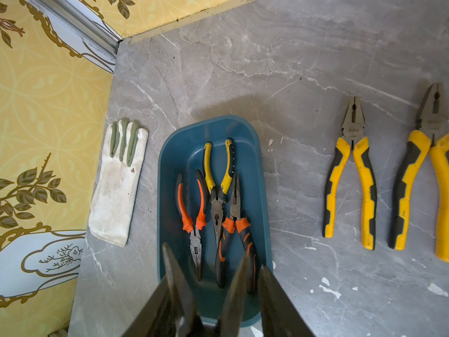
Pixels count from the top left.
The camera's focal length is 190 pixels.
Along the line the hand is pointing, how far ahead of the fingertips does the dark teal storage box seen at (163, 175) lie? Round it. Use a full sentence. In the gripper's forward direction, the gap from the tips to the dark teal storage box seen at (163, 175) measures 0.20 meters.
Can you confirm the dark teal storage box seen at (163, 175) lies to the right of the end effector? no
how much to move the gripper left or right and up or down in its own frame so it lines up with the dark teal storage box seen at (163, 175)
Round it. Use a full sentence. It's 0.08 meters to the left and 0.05 meters down in the gripper's frame.
